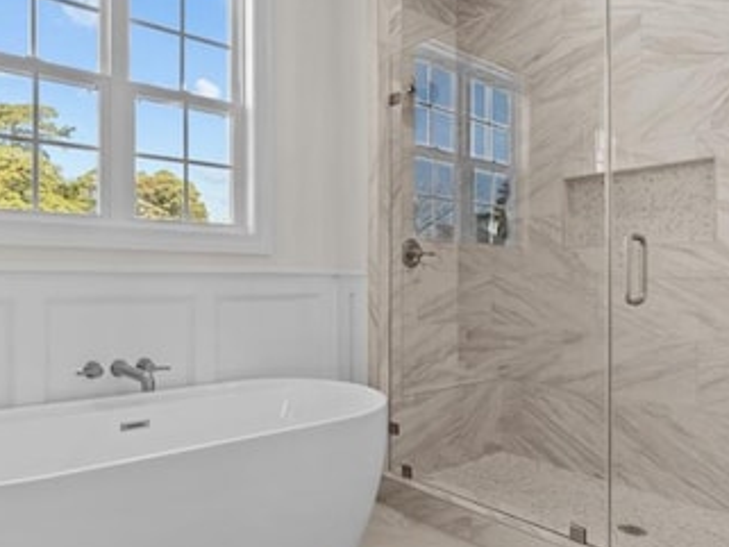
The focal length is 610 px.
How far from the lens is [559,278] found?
2.71 meters

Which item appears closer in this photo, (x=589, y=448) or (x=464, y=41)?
(x=589, y=448)

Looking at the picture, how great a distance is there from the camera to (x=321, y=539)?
70.7 inches

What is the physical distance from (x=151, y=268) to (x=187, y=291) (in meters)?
0.18

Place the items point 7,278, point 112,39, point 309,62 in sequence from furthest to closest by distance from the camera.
point 309,62, point 112,39, point 7,278

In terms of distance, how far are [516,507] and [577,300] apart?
87 cm

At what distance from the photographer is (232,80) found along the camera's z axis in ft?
8.71

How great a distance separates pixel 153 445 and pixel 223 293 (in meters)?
0.67

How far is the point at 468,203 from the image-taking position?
2.93 m

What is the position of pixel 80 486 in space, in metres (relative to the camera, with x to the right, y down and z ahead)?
(-0.61, 0.45, 1.27)

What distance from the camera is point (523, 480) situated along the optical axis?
8.65 ft

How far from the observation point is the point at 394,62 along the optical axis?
2.73 m

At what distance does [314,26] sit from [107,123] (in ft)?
3.59

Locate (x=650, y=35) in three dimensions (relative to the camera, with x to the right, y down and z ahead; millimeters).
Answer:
(1124, -953, 2539)

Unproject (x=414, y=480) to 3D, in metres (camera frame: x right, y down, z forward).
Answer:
(0.19, 0.86, 2.60)

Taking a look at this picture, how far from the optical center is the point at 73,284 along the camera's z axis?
2.05m

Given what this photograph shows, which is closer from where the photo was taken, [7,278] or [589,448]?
[7,278]

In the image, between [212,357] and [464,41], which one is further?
[464,41]

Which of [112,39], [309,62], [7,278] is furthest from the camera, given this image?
[309,62]

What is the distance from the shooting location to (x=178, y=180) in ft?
8.17

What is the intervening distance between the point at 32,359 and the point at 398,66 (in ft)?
6.27

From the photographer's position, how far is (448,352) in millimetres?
2967

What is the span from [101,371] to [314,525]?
0.89 metres
